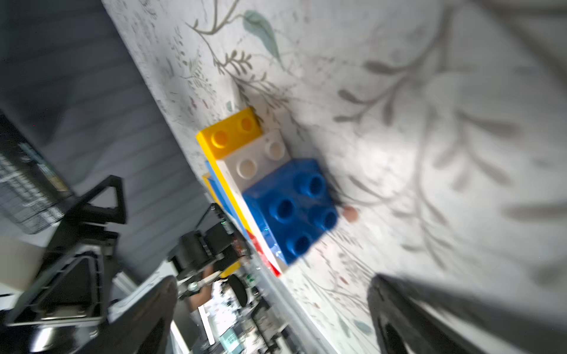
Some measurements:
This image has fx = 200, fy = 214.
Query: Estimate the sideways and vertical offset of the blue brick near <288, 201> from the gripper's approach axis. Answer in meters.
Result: The gripper should go 0.005m to the right and 0.042m up.
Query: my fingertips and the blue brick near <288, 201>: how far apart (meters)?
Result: My estimate: 0.043m.
